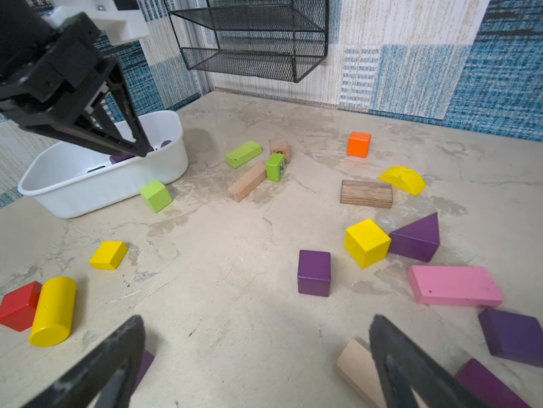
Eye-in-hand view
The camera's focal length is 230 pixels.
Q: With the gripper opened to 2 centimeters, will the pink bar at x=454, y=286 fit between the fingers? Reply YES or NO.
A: NO.
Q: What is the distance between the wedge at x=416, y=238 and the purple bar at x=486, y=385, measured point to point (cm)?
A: 10.5
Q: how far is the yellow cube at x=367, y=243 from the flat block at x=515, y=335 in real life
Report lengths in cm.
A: 11.3
